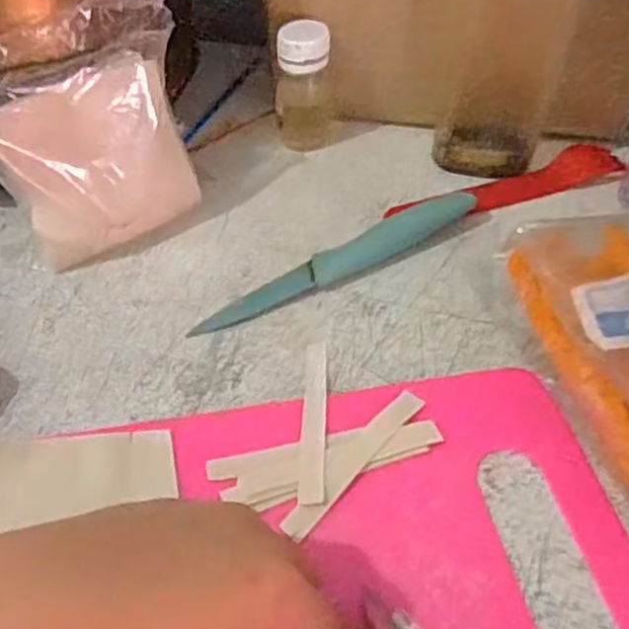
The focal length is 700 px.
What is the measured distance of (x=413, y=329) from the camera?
0.38m

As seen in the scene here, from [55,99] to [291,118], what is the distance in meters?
0.17

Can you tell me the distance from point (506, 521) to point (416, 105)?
0.27 m

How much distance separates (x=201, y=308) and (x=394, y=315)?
0.344 ft

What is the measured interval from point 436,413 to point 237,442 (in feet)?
0.31

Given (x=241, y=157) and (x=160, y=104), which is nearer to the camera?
(x=160, y=104)

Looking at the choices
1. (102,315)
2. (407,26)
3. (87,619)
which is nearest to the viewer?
(87,619)

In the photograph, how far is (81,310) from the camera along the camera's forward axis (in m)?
0.38

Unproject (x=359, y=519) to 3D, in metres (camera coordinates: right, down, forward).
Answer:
(0.017, 0.088, 0.308)

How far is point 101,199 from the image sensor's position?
38.4 cm

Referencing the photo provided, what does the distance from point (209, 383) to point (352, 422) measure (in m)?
0.07

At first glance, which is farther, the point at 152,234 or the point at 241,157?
the point at 241,157

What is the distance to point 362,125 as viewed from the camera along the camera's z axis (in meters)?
0.49

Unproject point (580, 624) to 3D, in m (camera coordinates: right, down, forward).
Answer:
(0.100, 0.120, 0.290)

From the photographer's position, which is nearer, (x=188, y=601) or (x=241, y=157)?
(x=188, y=601)

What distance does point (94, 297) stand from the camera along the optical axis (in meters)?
0.39

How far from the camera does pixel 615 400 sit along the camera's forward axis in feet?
1.00

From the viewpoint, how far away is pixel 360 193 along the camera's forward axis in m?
0.46

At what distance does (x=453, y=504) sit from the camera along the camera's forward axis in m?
0.32

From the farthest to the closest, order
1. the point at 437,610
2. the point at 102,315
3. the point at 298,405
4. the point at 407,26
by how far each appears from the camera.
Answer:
the point at 407,26 > the point at 102,315 > the point at 298,405 > the point at 437,610

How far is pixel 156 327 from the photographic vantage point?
0.38 metres

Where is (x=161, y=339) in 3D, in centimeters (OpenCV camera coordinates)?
(-8.4, 1.3, 37.1)
